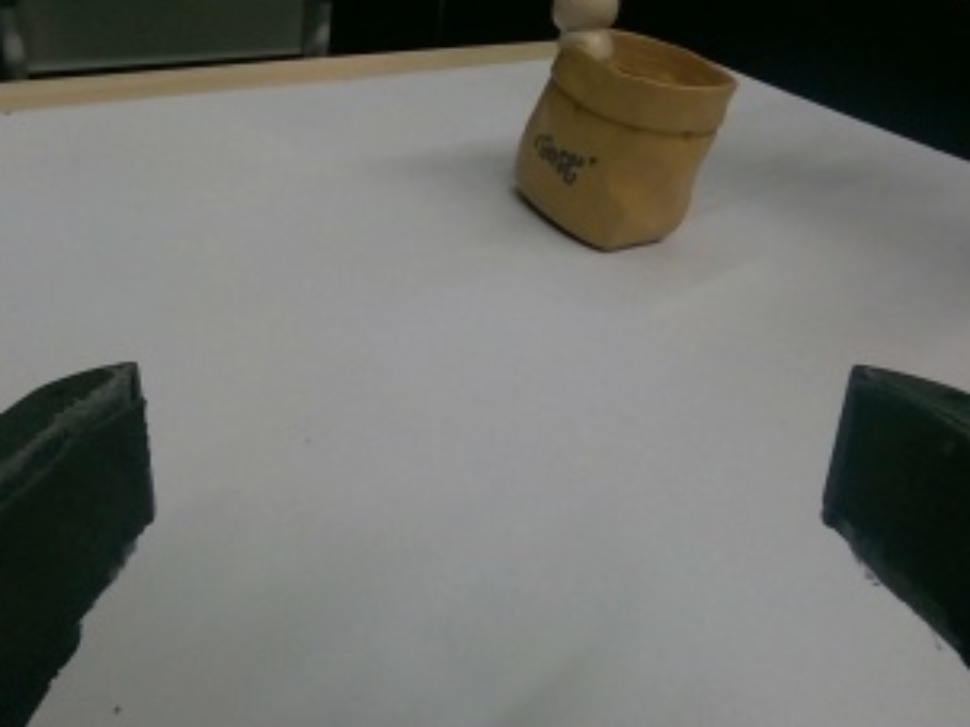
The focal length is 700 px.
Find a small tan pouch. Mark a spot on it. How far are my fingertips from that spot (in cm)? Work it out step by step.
Where the fingertips would meet: at (484, 388), depth ≈ 11.4 cm
Small tan pouch: at (622, 142), depth ≈ 28.8 cm
Forward = object depth - fingertip depth = 28.8 - 11.4 = 17.4 cm
Right of the fingertips ≈ 7.2 cm
Down from the fingertips ≈ -9.1 cm
Total distance = √(forward² + right² + down²) = √(17.4² + 7.2² + (-9.1)²) = 20.9 cm
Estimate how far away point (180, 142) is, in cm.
33.5
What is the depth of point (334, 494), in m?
0.19
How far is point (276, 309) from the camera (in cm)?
24.7
